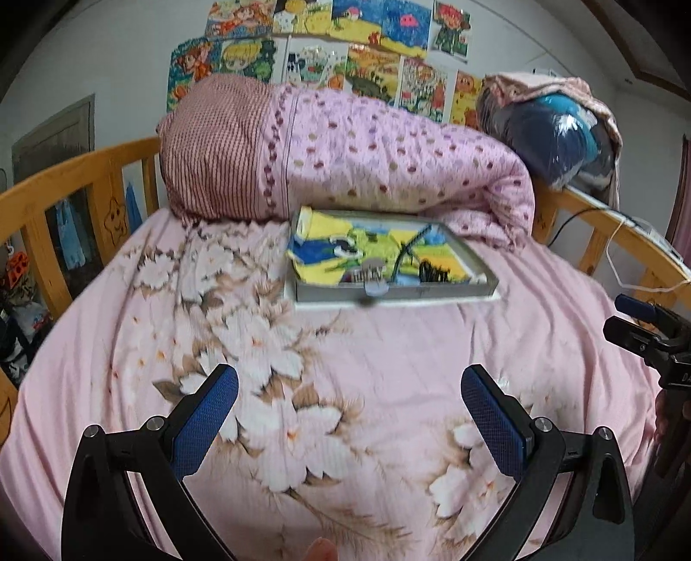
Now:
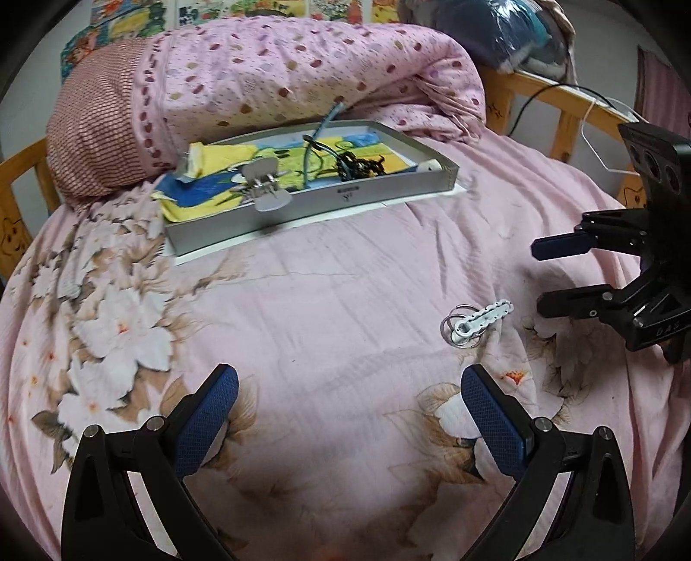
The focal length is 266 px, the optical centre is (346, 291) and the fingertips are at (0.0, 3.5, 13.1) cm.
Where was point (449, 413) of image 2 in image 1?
[460, 431]
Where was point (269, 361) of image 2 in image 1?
[369, 386]
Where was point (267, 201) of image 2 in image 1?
[373, 287]
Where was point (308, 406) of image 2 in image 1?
[389, 412]
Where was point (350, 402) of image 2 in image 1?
[410, 414]
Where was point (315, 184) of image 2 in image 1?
[401, 278]
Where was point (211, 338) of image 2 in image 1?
[333, 367]
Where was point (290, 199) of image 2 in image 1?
[387, 290]
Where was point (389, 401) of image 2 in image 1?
[430, 418]
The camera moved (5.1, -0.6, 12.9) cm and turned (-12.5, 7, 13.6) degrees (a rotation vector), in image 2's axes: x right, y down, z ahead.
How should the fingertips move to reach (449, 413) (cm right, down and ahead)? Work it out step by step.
In image 1: (460, 431)
Lens distortion: too large to triangulate
Estimated depth ≈ 12.6 cm
Right of the camera ≈ 5.6 cm
Down from the camera ≈ 6.7 cm
Offset = (right, down, depth) - fingertips = (5.6, 6.7, 12.6) - (0.0, 3.5, 13.1) = (5.6, 3.2, -0.5) cm
Between the fingers? no
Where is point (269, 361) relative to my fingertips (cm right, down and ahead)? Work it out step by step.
In image 1: (369, 386)
Lens distortion: too large to triangulate
Estimated depth ≈ 14.6 cm
Right of the camera ≈ -4.5 cm
Down from the camera ≈ 4.1 cm
Offset = (right, down, depth) - fingertips = (-4.5, 4.1, 14.6) - (0.0, 3.5, 13.1) = (-4.5, 0.6, 1.5) cm
Between the fingers? maybe
